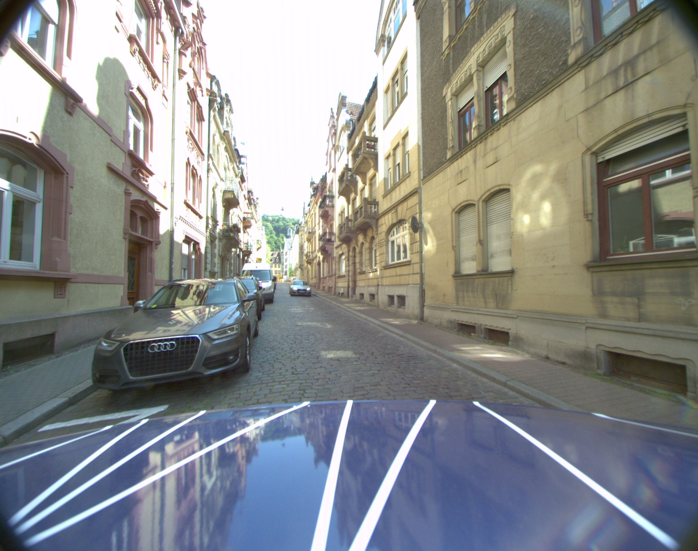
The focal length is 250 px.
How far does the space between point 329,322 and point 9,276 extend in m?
7.33

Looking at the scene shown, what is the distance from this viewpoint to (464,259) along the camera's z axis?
6857mm

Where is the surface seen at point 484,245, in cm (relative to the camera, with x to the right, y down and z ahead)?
(330, -80, 601)

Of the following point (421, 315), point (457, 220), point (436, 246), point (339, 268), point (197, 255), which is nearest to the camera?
point (457, 220)

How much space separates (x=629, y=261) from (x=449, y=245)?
3.79m

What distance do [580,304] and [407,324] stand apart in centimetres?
492

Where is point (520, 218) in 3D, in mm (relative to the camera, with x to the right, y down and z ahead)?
(3517, -1247, 5074)

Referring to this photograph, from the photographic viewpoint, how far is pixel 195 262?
1325 cm

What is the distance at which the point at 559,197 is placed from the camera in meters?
4.35

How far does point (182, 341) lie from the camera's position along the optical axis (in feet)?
10.2

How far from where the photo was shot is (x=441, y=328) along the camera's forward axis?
7.49 metres

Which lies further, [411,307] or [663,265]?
[411,307]

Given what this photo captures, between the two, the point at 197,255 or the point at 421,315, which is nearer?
the point at 421,315

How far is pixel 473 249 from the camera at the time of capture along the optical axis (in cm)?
657

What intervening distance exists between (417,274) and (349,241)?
9379 mm

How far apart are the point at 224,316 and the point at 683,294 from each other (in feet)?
20.5

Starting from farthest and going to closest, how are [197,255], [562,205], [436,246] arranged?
[197,255]
[436,246]
[562,205]

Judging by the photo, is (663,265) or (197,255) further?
(197,255)

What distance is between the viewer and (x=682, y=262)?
3.19 m

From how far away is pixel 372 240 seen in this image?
13922 mm

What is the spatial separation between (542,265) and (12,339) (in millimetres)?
9101

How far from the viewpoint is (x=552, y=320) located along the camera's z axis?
4492 mm

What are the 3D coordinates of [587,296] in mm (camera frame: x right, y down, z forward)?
(3827, 287, 3959)
